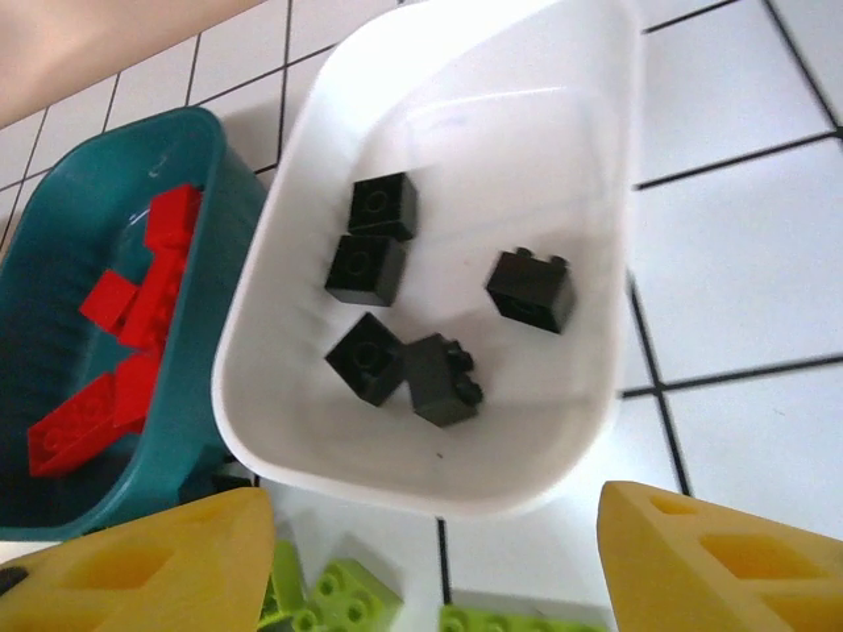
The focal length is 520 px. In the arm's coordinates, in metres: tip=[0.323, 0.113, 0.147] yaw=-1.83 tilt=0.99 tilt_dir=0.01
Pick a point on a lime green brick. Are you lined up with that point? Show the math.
Lime green brick: pixel (349, 602)
Where the gripper would land if lowered straight down: (559, 553)
Gap right in the picture ≈ -0.081 m
Gap up in the picture ≈ -0.016 m
Picture right, in the arm's axes = (cos(yaw), sin(yaw)) = (cos(-1.83), sin(-1.83)) = (-0.256, -0.967)
Picture up, in the arm's axes = (-sin(yaw), cos(yaw)) = (0.967, -0.256)
Move = gap right * picture right + gap up * picture up = -0.081 * (-0.256, -0.967) + (-0.016) * (0.967, -0.256) = (0.005, 0.082) m
Target = tip + move = (0.323, 0.113) + (0.005, 0.082) = (0.328, 0.195) m
Length of the move = sqrt(0.005^2 + 0.082^2) = 0.082 m
Lined up (within 0.02 m)? 0.082 >= 0.02, so no
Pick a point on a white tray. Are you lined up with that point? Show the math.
White tray: pixel (505, 104)
Where the gripper would land if lowered straight down: (559, 553)
Gap right in the picture ≈ 0.002 m
Gap up in the picture ≈ 0.234 m
Picture right, in the arm's axes = (cos(yaw), sin(yaw)) = (cos(-1.83), sin(-1.83)) = (-0.256, -0.967)
Picture up, in the arm's axes = (-sin(yaw), cos(yaw)) = (0.967, -0.256)
Move = gap right * picture right + gap up * picture up = 0.002 * (-0.256, -0.967) + 0.234 * (0.967, -0.256) = (0.226, -0.062) m
Target = tip + move = (0.323, 0.113) + (0.226, -0.062) = (0.549, 0.051) m
Length of the move = sqrt(0.226^2 + (-0.062)^2) = 0.234 m
Lined up (within 0.02 m)? 0.234 >= 0.02, so no
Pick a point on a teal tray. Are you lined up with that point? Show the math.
Teal tray: pixel (83, 223)
Where the gripper would land if lowered straight down: (559, 553)
Gap right in the picture ≈ -0.292 m
Gap up in the picture ≈ 0.217 m
Picture right, in the arm's axes = (cos(yaw), sin(yaw)) = (cos(-1.83), sin(-1.83)) = (-0.256, -0.967)
Picture up, in the arm's axes = (-sin(yaw), cos(yaw)) = (0.967, -0.256)
Move = gap right * picture right + gap up * picture up = -0.292 * (-0.256, -0.967) + 0.217 * (0.967, -0.256) = (0.285, 0.227) m
Target = tip + move = (0.323, 0.113) + (0.285, 0.227) = (0.608, 0.340) m
Length of the move = sqrt(0.285^2 + 0.227^2) = 0.364 m
Lined up (within 0.02 m)? 0.364 >= 0.02, so no
